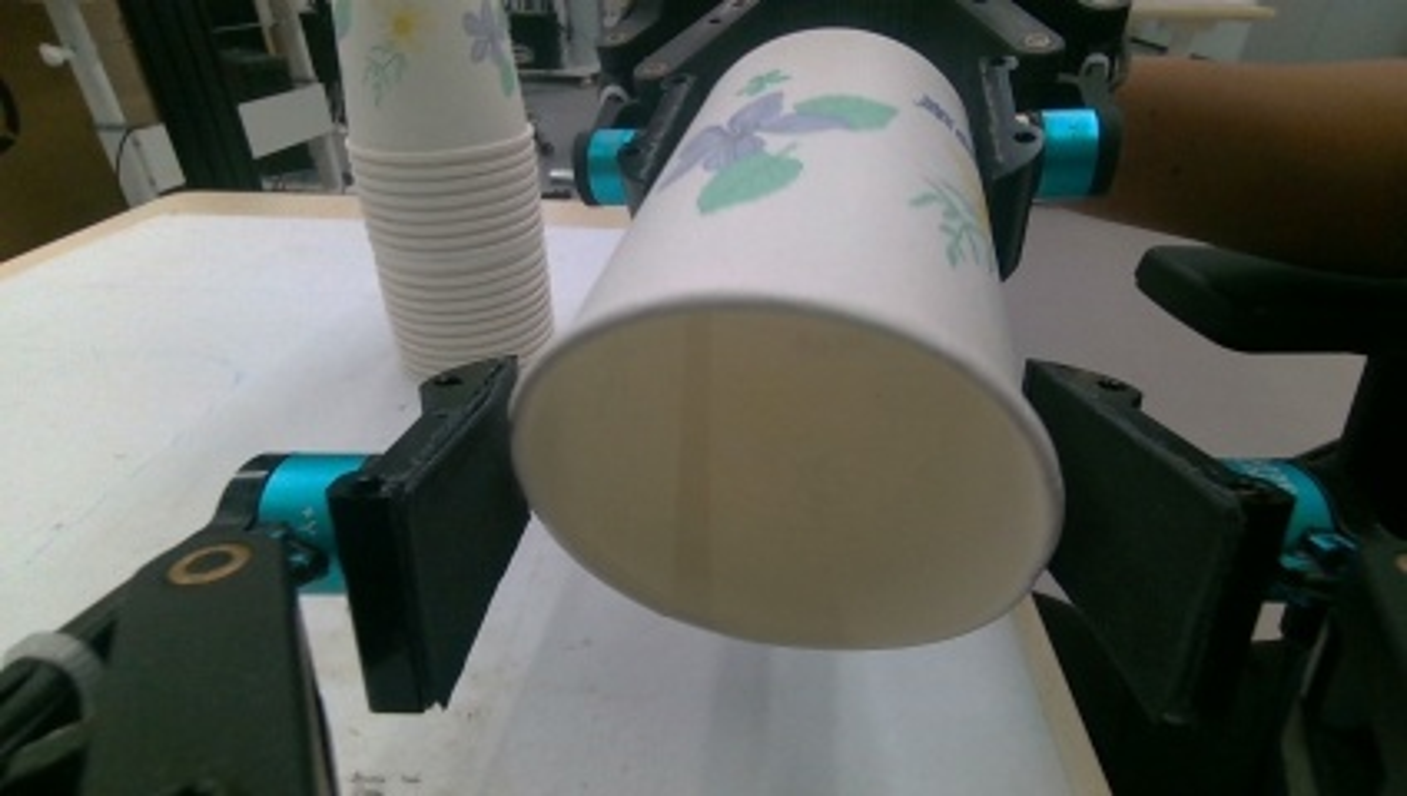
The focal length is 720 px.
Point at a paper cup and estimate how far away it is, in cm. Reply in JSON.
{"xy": [784, 456], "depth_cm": 9.2}
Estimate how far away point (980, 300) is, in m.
0.09
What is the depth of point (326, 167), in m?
2.56
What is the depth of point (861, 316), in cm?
7.8
